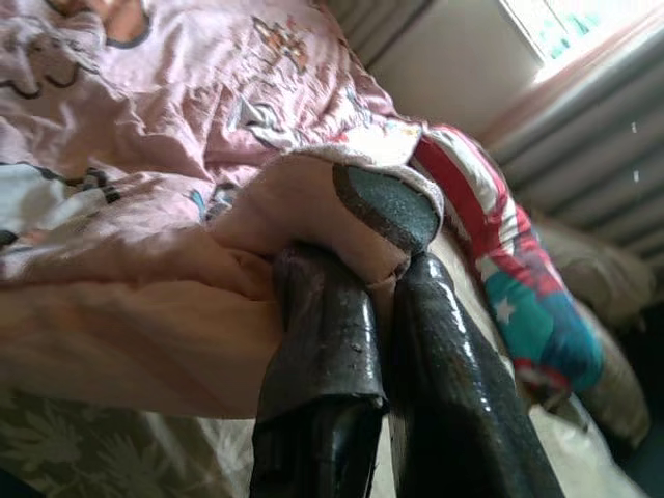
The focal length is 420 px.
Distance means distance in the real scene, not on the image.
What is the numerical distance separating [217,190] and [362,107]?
2.707ft

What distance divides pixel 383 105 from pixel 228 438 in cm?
116.9

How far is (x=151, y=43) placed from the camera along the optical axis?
24.55 inches

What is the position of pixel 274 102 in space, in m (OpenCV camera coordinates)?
(-0.103, -0.277, 0.796)

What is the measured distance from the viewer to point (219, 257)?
0.367 feet

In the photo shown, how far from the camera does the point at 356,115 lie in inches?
43.85

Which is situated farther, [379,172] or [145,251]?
[145,251]

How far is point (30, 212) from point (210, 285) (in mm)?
324

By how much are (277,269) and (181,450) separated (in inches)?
14.79

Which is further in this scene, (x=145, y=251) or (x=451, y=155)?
(x=451, y=155)

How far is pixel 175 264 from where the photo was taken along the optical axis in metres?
0.12

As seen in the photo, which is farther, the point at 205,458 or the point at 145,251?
the point at 205,458

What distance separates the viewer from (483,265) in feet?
3.84

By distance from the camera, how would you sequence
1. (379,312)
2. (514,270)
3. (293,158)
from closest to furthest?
(379,312) < (293,158) < (514,270)

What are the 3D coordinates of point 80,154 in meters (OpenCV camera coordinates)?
(-0.248, -0.092, 0.413)

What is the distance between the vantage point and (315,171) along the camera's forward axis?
85 millimetres

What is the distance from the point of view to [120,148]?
0.43 meters

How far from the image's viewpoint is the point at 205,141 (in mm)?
544

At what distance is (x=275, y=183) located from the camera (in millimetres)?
96

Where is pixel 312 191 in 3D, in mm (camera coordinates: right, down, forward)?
(-3, -11, 85)

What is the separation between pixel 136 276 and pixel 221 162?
18.77 inches

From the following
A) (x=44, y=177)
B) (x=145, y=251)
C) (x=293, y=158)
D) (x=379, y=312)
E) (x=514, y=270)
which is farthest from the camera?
(x=514, y=270)

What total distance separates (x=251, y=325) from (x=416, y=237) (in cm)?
5.0
